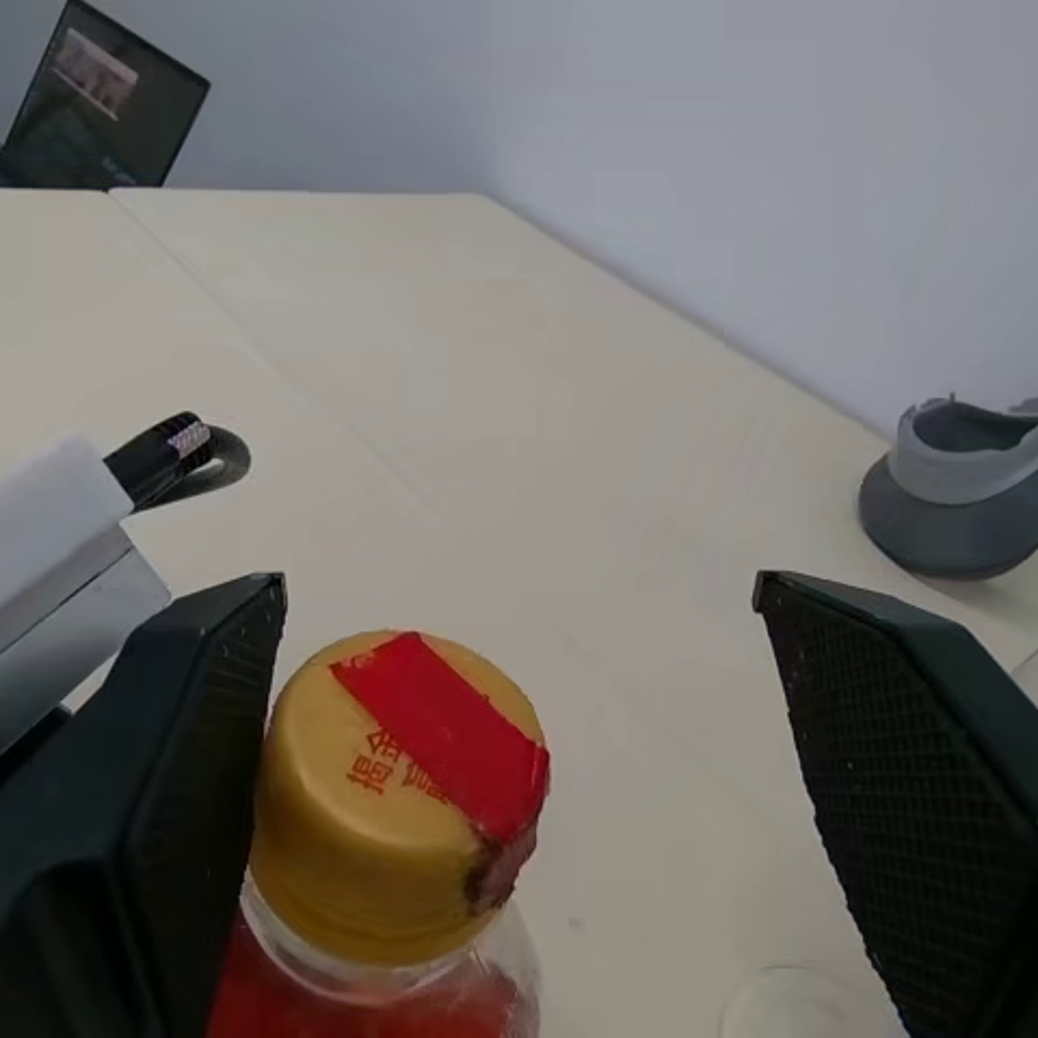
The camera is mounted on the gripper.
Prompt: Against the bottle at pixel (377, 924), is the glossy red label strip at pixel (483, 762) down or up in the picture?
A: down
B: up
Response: B

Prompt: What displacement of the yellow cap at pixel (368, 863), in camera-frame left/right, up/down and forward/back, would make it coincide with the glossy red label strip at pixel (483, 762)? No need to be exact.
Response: Right 1 cm / up 1 cm / forward 1 cm.

